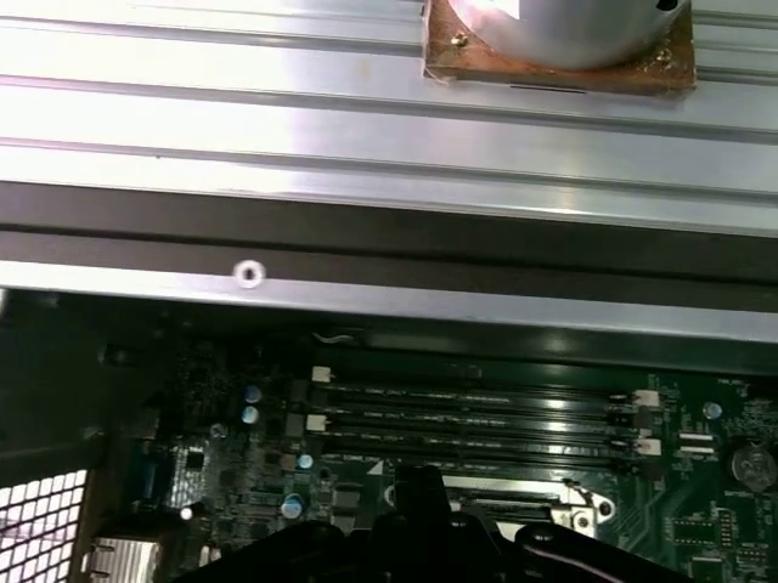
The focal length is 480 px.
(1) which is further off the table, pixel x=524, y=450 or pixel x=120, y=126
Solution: pixel x=524, y=450
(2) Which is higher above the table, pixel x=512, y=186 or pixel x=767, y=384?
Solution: pixel x=767, y=384
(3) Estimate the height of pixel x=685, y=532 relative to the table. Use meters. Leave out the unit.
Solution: 0.031
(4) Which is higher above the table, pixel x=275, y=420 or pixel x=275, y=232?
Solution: pixel x=275, y=232
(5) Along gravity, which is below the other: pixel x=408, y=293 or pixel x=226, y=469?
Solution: pixel x=226, y=469
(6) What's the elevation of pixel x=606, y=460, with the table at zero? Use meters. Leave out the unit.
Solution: 0.032
